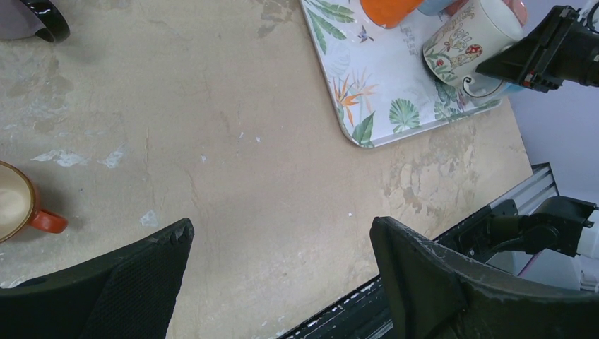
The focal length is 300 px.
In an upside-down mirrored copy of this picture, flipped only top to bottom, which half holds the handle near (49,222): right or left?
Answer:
Left
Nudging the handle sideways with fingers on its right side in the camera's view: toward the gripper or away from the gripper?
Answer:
Away from the gripper
